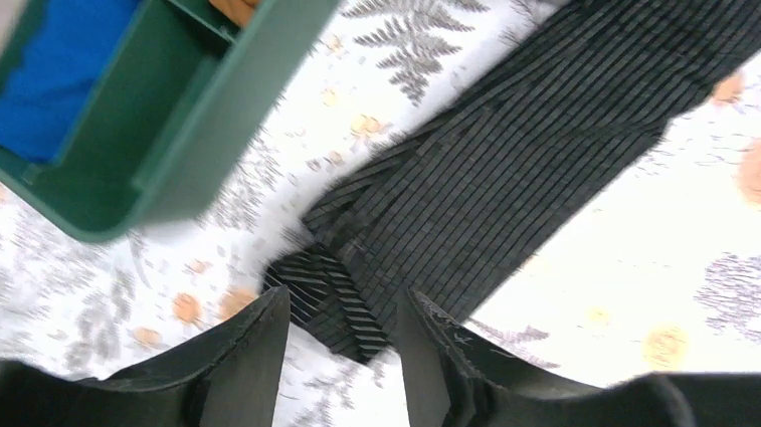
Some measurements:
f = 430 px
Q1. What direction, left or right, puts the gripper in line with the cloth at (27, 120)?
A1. left

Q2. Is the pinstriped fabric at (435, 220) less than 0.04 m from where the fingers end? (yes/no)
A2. no

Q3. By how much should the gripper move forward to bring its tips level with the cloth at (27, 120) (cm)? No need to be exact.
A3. approx. 11 cm

